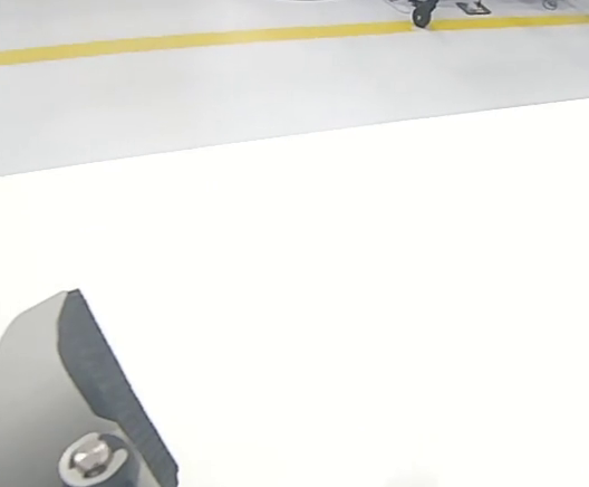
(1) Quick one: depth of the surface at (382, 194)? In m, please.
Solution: Close to 0.39 meters.
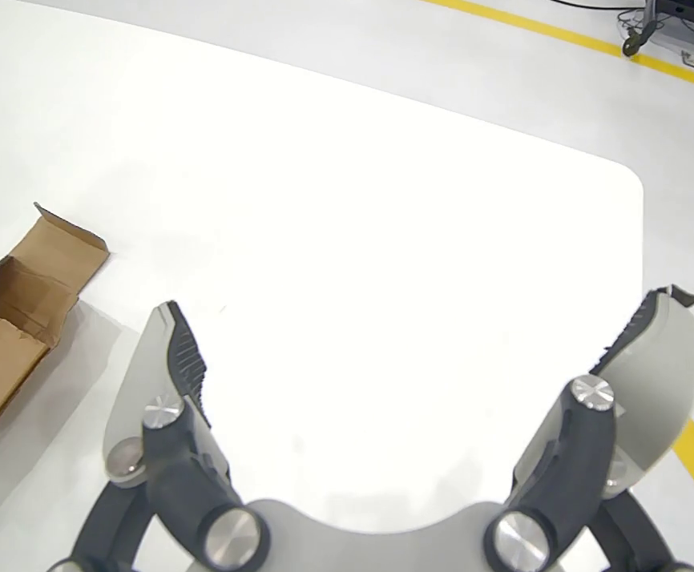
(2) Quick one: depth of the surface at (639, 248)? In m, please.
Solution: Close to 0.36 meters.
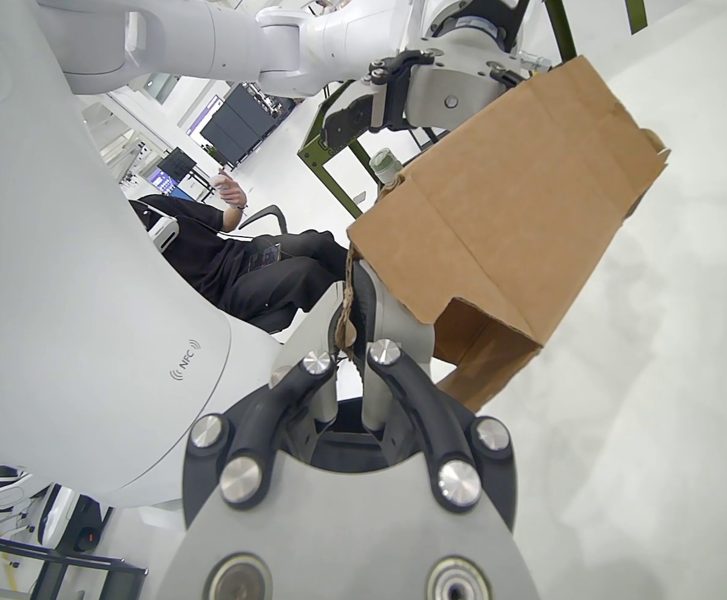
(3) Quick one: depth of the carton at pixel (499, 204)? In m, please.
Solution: Close to 0.11 meters.
